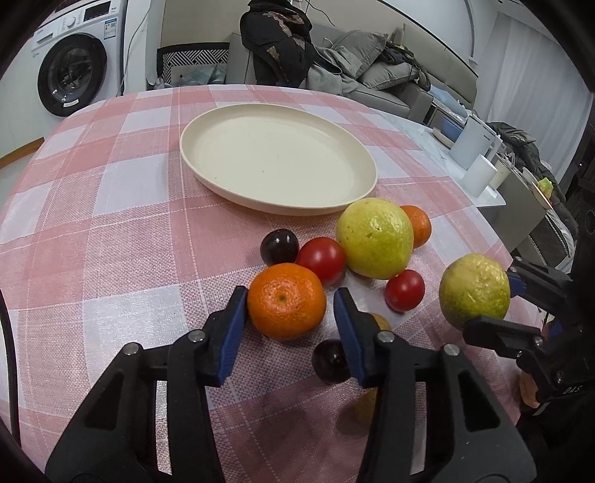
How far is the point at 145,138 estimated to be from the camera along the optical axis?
0.766ft

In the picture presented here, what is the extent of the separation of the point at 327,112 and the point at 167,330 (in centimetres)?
44.2

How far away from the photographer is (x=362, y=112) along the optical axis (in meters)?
0.487

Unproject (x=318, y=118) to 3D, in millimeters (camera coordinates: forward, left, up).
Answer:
(304, -41, 169)

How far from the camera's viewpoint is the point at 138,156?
0.686 feet

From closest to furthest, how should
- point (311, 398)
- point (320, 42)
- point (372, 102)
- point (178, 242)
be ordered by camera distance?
1. point (311, 398)
2. point (178, 242)
3. point (372, 102)
4. point (320, 42)

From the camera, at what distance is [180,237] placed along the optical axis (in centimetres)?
15.9

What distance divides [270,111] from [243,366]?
321 millimetres

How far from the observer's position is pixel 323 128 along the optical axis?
0.303 m

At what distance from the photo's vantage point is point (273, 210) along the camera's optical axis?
17.2 cm

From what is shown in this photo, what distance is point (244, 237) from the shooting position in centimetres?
17.5

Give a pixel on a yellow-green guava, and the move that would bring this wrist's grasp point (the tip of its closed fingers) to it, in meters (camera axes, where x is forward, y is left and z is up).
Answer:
(374, 238), offset (0.014, -0.056, 0.032)

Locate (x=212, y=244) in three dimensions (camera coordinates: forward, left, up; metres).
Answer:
(0.163, 0.058, -0.008)

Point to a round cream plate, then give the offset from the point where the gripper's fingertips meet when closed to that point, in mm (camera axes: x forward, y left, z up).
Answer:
[277,165], offset (104, 13, 107)

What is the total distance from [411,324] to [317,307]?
0.322 ft

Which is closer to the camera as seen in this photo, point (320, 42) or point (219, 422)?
point (219, 422)

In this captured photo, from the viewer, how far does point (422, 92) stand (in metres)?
1.370

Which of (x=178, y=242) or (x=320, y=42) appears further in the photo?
(x=320, y=42)

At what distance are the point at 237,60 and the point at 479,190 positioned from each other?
4.932 feet
